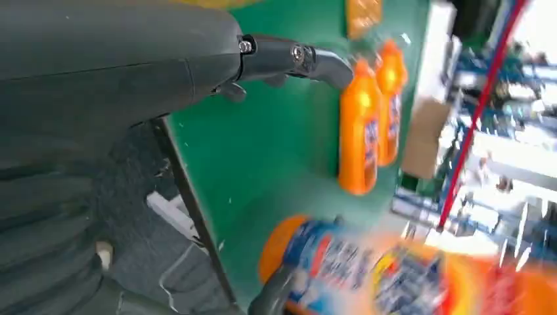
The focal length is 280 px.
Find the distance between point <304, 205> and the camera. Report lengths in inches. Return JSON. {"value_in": 22.2}
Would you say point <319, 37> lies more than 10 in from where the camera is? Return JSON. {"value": true}
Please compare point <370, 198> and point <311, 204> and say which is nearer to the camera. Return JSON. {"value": "point <311, 204>"}
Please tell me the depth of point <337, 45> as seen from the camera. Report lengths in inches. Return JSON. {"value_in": 18.9}
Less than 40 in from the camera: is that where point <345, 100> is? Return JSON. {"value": true}
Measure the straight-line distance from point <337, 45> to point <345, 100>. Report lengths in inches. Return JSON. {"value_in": 3.8}
